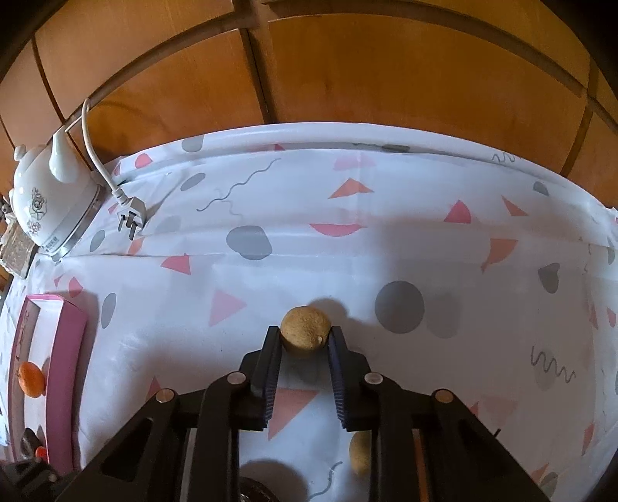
1. How far off is pixel column 343, row 368 from whoever took this picture in metres?
0.086
2. If you measured from the camera, would the tan round fruit at column 305, row 327 or pixel column 352, row 391 be closer?
pixel column 352, row 391
3. Could you check which is nearer to the camera, pixel column 446, row 296 or pixel column 383, row 102?
pixel column 446, row 296
